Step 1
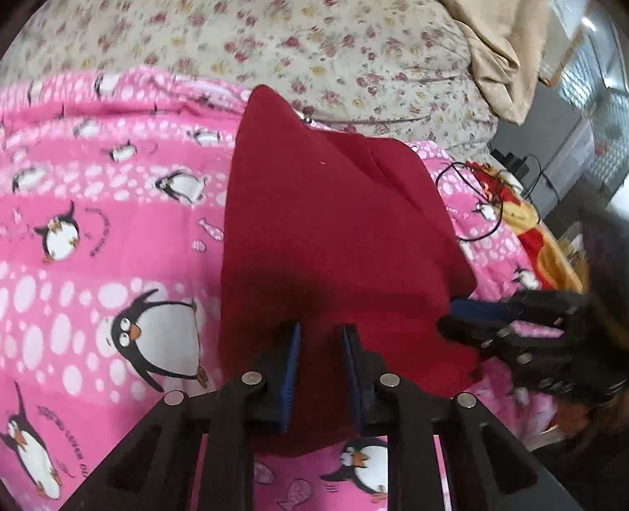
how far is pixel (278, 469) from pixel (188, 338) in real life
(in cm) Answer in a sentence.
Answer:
It comes to 7.8 cm.
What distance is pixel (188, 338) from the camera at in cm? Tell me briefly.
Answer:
Around 11.2 cm.
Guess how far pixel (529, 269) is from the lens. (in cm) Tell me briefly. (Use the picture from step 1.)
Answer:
Somewhere near 28.8 cm.
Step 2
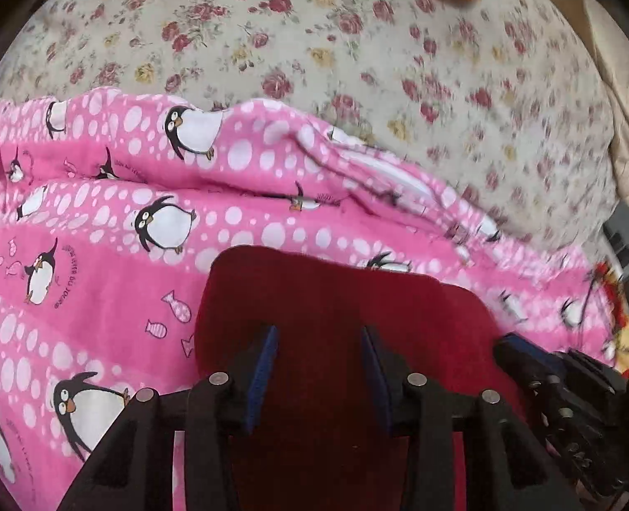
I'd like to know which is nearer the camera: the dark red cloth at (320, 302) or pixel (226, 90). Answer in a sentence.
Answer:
The dark red cloth at (320, 302) is nearer.
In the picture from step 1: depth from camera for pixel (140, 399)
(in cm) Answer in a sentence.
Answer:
Pixel (140, 399) sits about 8.1 cm away.
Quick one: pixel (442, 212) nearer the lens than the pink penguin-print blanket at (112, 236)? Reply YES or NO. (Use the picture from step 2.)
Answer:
NO
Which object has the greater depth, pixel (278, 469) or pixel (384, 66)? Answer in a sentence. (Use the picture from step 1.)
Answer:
Pixel (384, 66), it's more distant.
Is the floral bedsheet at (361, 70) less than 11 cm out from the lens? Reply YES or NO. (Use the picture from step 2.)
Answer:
NO
